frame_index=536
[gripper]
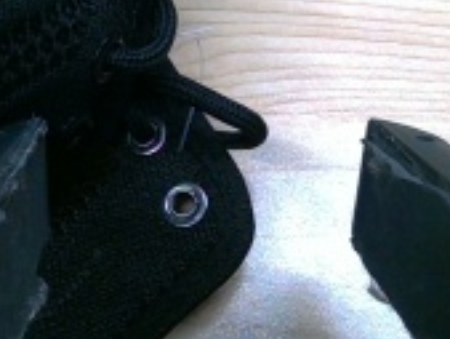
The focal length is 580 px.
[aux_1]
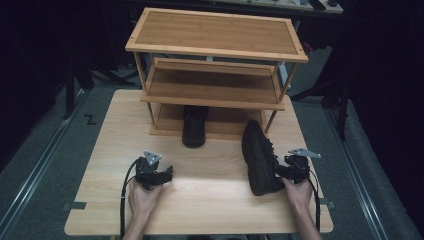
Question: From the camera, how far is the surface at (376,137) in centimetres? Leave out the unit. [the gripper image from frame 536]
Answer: 10.0

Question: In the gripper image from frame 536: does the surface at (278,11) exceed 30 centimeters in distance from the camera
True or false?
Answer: False

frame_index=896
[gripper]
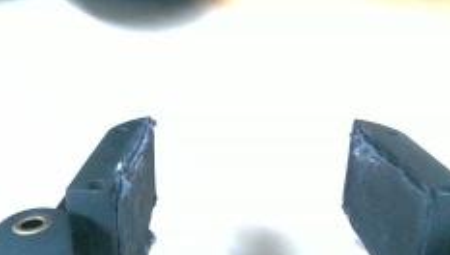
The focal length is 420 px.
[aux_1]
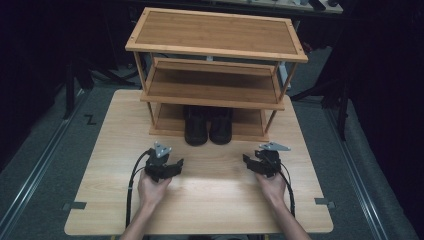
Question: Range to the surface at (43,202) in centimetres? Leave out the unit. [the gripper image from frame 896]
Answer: 15.5

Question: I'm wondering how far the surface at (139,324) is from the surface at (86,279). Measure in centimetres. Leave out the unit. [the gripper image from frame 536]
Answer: 1.5

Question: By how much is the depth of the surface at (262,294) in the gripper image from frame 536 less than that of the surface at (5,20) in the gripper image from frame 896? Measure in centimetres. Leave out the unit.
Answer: 7.7

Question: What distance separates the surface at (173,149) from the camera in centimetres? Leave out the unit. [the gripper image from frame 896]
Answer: 16.2

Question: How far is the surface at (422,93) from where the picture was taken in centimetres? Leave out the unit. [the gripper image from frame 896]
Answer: 16.2

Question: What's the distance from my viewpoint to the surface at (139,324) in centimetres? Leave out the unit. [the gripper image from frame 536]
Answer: 12.4

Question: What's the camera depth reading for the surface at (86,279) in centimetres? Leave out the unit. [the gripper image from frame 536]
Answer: 12.5

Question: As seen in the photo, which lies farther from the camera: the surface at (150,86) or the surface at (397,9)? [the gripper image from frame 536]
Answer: surface at (397,9)

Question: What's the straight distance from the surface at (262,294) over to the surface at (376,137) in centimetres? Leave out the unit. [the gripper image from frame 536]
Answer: 5.1

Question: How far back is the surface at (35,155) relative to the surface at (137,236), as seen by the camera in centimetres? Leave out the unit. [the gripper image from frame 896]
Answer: 8.1

